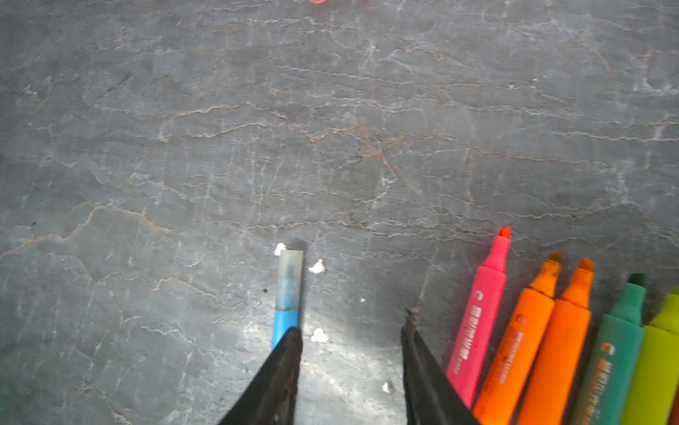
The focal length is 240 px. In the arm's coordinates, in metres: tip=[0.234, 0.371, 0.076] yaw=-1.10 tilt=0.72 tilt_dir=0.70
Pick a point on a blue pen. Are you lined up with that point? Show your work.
Blue pen: at (291, 257)
Going straight down, the gripper lands at: (364, 310)
Offset right in the picture ≈ -0.046 m
Offset up in the picture ≈ 0.033 m
Picture right, in the arm's axes = (cos(yaw), sin(yaw)) = (cos(-1.10), sin(-1.10)) = (0.454, -0.891)
Picture up, in the arm's axes = (-sin(yaw), cos(yaw)) = (0.891, 0.454)
Move = offset right · picture right + offset up · picture up = -0.046 · (0.454, -0.891) + 0.033 · (0.891, 0.454) = (0.009, 0.056) m
Target = tip + move = (0.234, 0.371) + (0.009, 0.056) = (0.243, 0.427) m
Length of the move = √(0.009² + 0.056²) = 0.057 m
Lined up (within 0.02 m)? 0.057 ≥ 0.02, so no
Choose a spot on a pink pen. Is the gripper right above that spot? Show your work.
Pink pen: at (472, 340)
Going straight down, the gripper lands at: (364, 310)
Offset right in the picture ≈ 0.061 m
Offset up in the picture ≈ -0.011 m
Picture right, in the arm's axes = (cos(yaw), sin(yaw)) = (cos(-1.10), sin(-1.10)) = (0.454, -0.891)
Picture up, in the arm's axes = (-sin(yaw), cos(yaw)) = (0.891, 0.454)
Move = offset right · picture right + offset up · picture up = 0.061 · (0.454, -0.891) + (-0.011) · (0.891, 0.454) = (0.018, -0.059) m
Target = tip + move = (0.234, 0.371) + (0.018, -0.059) = (0.252, 0.312) m
Length of the move = √(0.018² + (-0.059)²) = 0.062 m
Lined up (within 0.02 m)? 0.062 ≥ 0.02, so no
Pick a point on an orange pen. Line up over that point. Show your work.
Orange pen: at (548, 391)
Going straight down, the gripper lands at: (364, 310)
Offset right in the picture ≈ 0.096 m
Offset up in the picture ≈ -0.034 m
Picture right, in the arm's axes = (cos(yaw), sin(yaw)) = (cos(-1.10), sin(-1.10)) = (0.454, -0.891)
Picture up, in the arm's axes = (-sin(yaw), cos(yaw)) = (0.891, 0.454)
Move = offset right · picture right + offset up · picture up = 0.096 · (0.454, -0.891) + (-0.034) · (0.891, 0.454) = (0.013, -0.101) m
Target = tip + move = (0.234, 0.371) + (0.013, -0.101) = (0.247, 0.270) m
Length of the move = √(0.013² + (-0.101)²) = 0.102 m
Already lined up (within 0.02 m)? 0.102 ≥ 0.02, so no
